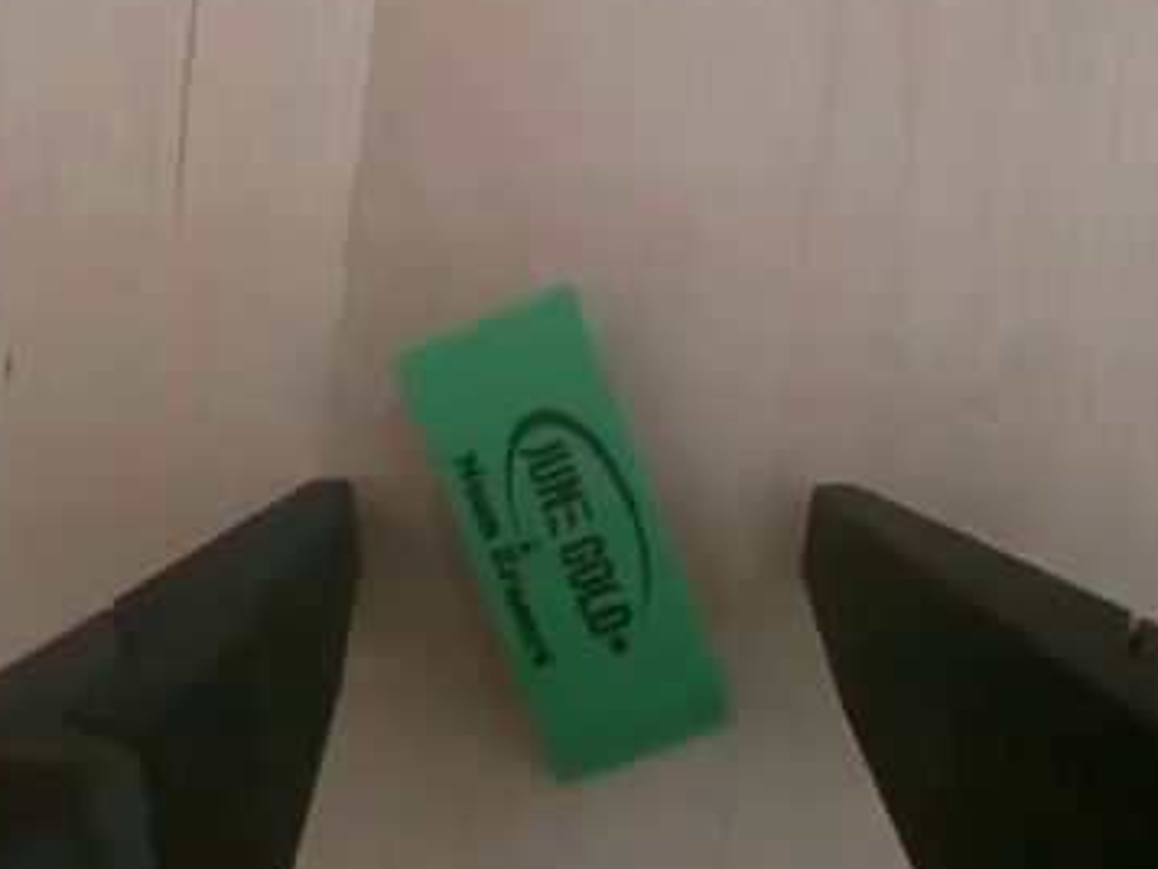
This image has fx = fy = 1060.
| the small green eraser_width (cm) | 1.5 |
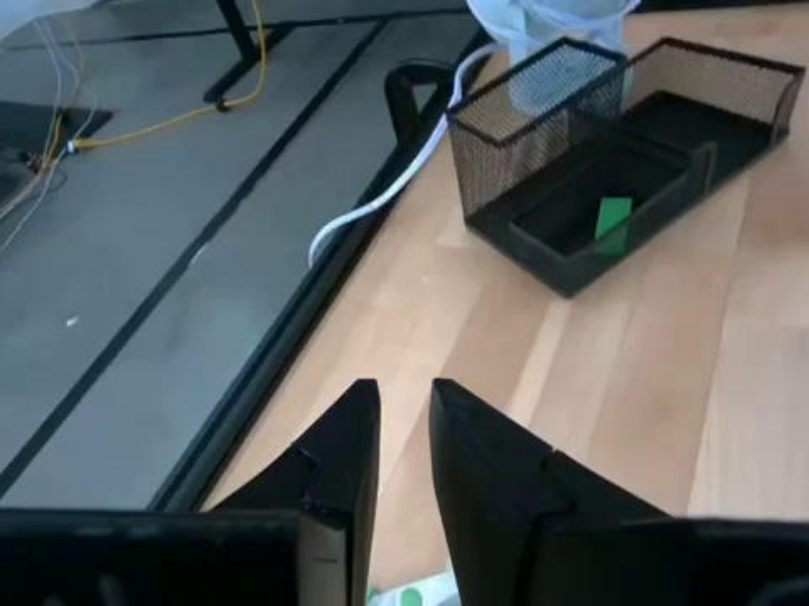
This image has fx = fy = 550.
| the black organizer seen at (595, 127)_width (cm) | 13.8 |
